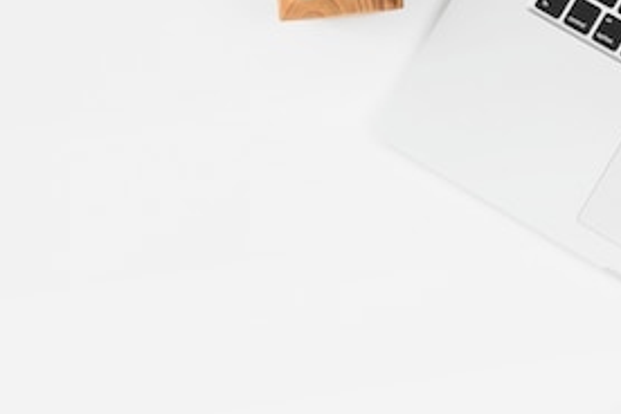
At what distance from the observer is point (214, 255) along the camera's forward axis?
910 millimetres

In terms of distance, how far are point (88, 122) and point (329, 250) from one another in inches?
8.0

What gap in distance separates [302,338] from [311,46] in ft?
0.71

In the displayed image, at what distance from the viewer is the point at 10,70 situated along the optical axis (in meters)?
0.94

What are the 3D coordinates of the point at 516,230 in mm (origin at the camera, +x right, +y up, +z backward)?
(151, -17, -888)

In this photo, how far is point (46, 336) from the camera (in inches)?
36.1

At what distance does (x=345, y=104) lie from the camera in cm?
91

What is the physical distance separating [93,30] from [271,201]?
0.18m

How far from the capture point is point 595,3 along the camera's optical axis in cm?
86

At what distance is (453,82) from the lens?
34.6 inches

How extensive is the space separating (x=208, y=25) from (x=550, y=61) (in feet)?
0.83

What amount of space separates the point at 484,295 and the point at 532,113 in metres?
0.14

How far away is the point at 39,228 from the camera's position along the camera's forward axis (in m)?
0.93

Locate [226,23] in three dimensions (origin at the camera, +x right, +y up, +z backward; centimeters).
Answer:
(-6, 13, -92)

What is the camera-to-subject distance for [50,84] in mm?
933

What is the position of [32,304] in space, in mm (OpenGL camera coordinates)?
(-206, -73, -921)

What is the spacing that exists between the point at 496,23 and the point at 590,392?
0.90ft

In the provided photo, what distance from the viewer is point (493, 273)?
890 mm
